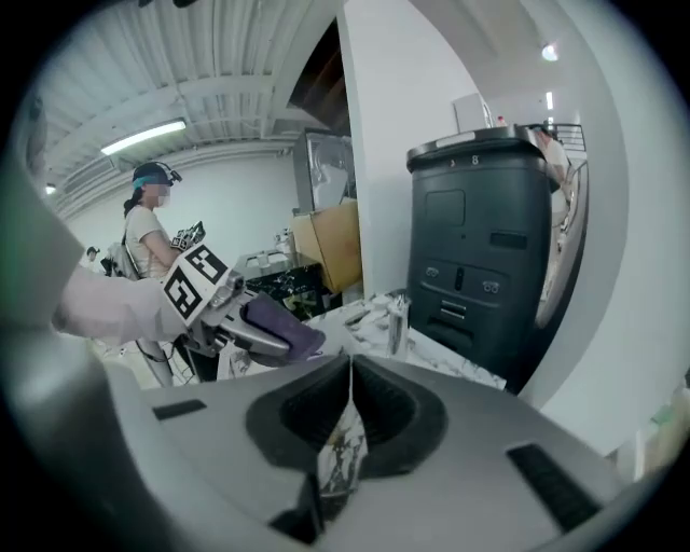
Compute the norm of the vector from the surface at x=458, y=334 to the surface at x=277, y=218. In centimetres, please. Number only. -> 339.4
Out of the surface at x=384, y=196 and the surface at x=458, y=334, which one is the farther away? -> surface at x=384, y=196
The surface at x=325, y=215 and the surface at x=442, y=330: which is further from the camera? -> surface at x=325, y=215
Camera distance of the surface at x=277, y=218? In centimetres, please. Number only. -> 301.7
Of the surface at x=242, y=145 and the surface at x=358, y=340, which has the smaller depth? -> surface at x=358, y=340
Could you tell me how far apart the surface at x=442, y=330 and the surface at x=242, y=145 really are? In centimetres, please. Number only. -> 379.2
